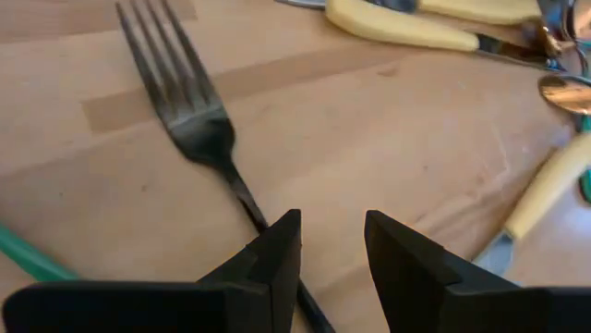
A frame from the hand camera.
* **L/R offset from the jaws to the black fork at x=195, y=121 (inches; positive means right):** -2
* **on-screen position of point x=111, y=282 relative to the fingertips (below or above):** below
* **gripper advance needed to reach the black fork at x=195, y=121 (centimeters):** 4
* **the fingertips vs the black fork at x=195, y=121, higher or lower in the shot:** lower
